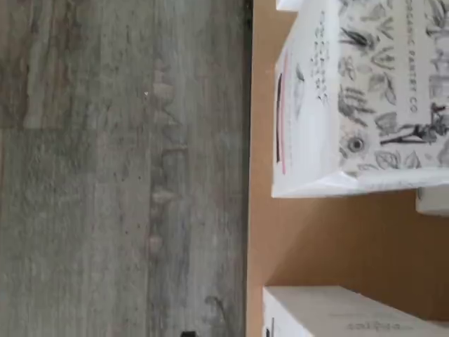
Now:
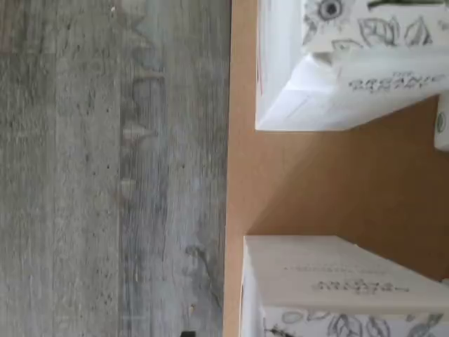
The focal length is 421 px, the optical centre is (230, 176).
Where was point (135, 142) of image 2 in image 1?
[163, 205]
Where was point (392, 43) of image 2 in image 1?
[396, 167]
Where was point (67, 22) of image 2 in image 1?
[107, 104]
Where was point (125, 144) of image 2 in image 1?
[154, 207]
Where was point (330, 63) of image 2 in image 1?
[356, 177]
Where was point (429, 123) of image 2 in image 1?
[411, 192]
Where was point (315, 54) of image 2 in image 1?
[347, 172]
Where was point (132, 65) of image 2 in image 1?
[161, 139]
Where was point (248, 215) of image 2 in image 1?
[267, 269]
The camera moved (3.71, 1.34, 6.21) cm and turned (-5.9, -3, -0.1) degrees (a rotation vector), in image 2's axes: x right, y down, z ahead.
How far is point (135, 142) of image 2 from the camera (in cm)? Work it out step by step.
In image 1: (163, 205)
Lens distortion: small
Corrected for the turn = (163, 205) rotated by (5.9, 3, 0.1) degrees = (186, 161)
Disparity in x = 186 - 135 = 51 px
Pixels from centre = 186 - 230 = -44 px
Depth = (focal length × move right - pixels from centre × move ahead) / disparity = (421 × 3.71 - (-44) × 6.21) / 51 = (1561.91 - (-273.24)) / 51 = 1835.15 / 51 = 36.0 cm
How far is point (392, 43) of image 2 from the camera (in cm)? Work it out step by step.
In image 1: (396, 167)
Lens distortion: small
Corrected for the turn = (396, 167) rotated by (5.9, 3, 0.1) degrees = (423, 123)
Disparity in y = 123 - 43 = 80 px
Pixels from centre = 123 - 176 = -53 px
Depth = (focal length × move down - pixels from centre × move ahead) / disparity = (421 × 1.34 - (-53) × 6.21) / 80 = (564.14 - (-329.13)) / 80 = 893.27 / 80 = 11.2 cm
